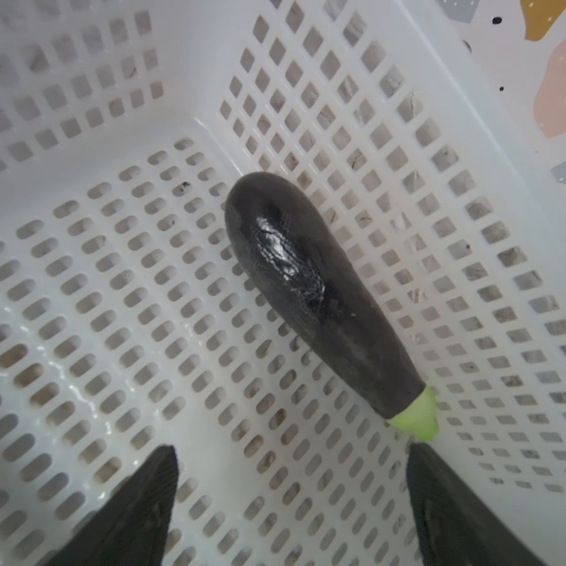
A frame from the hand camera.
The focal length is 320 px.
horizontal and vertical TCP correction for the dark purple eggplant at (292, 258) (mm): right 1, up 35
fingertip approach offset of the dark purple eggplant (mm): 62
